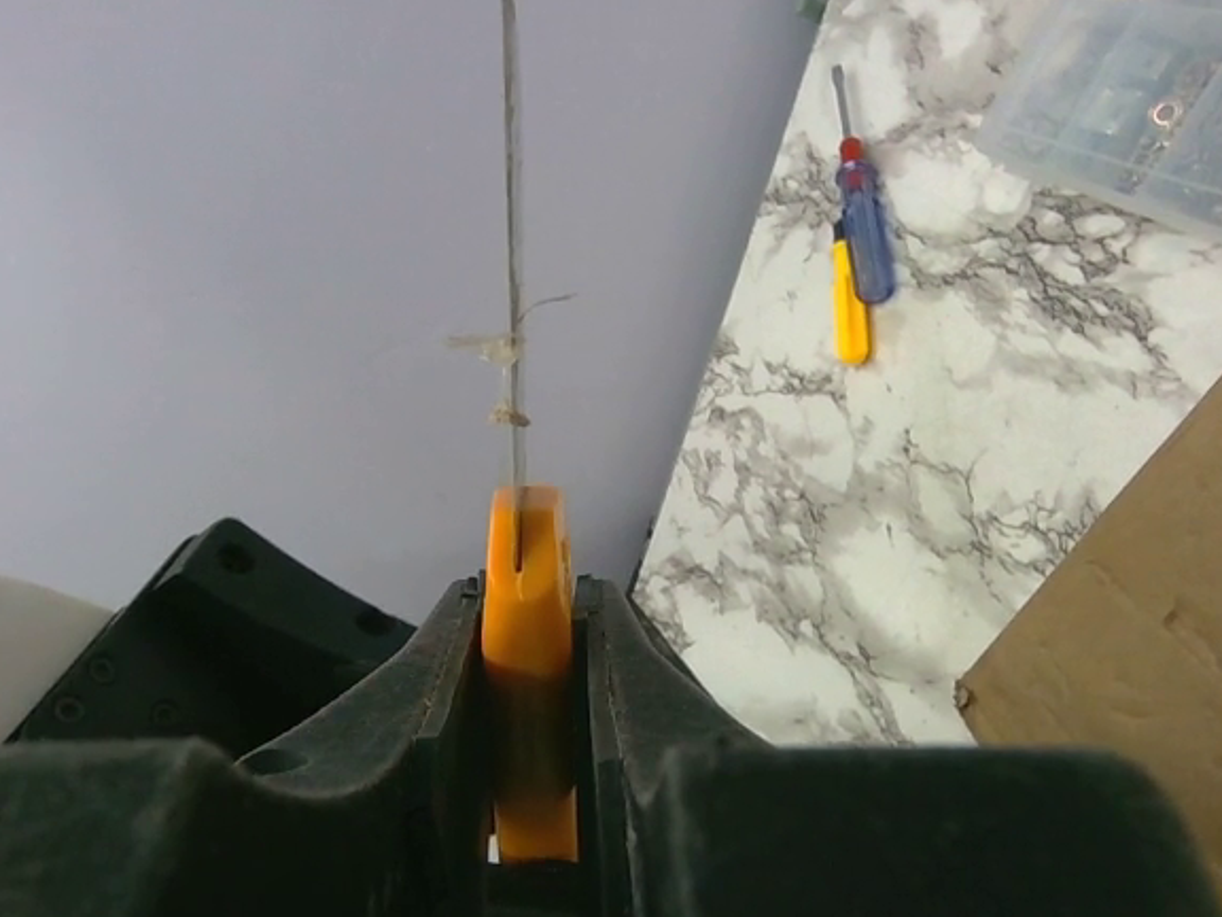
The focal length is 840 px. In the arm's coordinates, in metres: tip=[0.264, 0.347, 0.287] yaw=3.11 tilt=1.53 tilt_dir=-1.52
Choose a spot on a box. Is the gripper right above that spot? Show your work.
Box: at (1125, 656)
Where the gripper would land: (1059, 699)
Error right in the picture ~ 0.019 m
Error up in the picture ~ 0.004 m
Picture right, in the arm's axes = (cos(yaw), sin(yaw)) = (cos(3.11), sin(3.11)) = (-1.000, 0.032)
Picture up, in the arm's axes = (-sin(yaw), cos(yaw)) = (-0.032, -1.000)
Move = error right * picture right + error up * picture up = 0.019 * (-1.000, 0.032) + 0.004 * (-0.032, -1.000) = (-0.019, -0.003) m
Target = tip + move = (0.264, 0.347) + (-0.019, -0.003) = (0.245, 0.344) m
Length of the move = sqrt((-0.019)**2 + (-0.003)**2) = 0.019 m
Lined up (within 0.02 m)? 0.019 < 0.02, so yes
